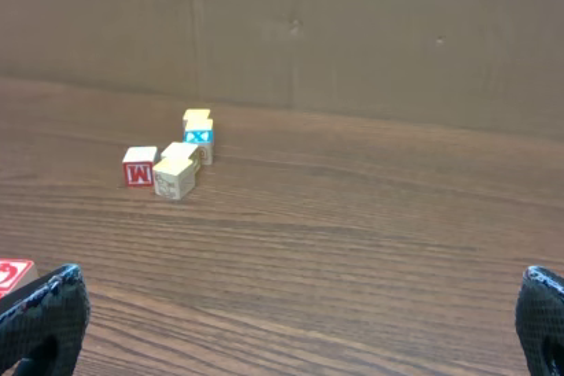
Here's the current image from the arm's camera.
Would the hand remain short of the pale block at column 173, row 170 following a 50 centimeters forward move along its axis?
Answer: nope
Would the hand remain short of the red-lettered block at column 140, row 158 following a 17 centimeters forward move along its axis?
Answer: yep
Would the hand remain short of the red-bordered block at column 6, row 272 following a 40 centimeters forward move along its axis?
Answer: nope
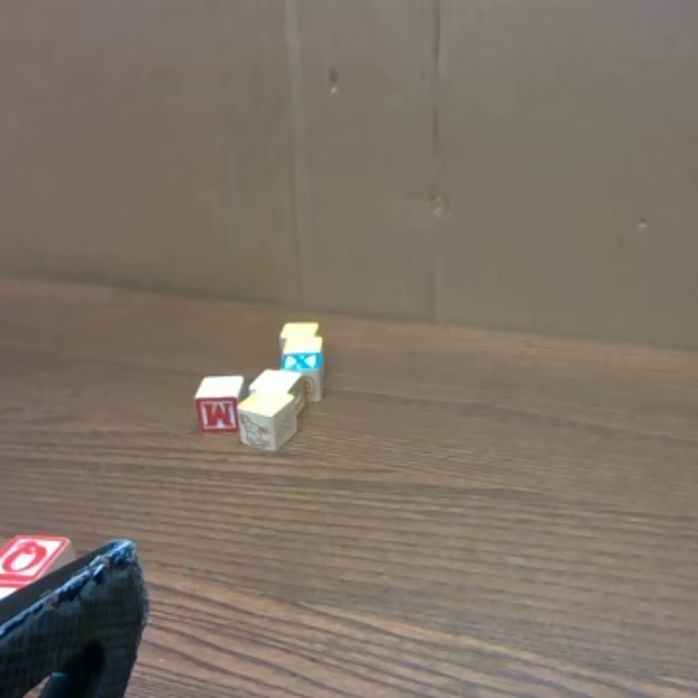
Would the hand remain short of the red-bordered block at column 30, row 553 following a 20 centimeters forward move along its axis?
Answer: nope
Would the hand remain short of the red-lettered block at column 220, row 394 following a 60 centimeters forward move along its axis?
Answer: nope
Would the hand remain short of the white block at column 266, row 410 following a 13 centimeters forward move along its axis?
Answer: yep
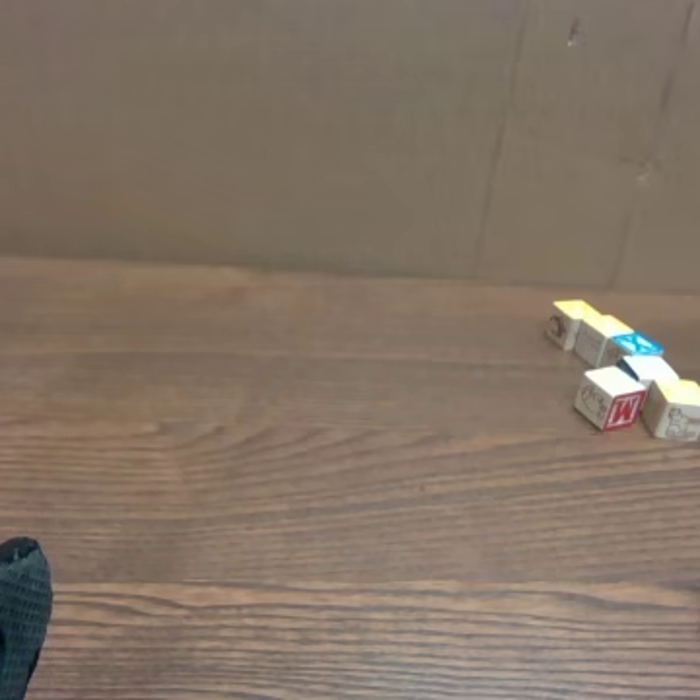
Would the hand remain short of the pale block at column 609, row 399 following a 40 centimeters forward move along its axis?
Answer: nope
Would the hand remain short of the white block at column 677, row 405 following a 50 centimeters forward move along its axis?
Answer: nope
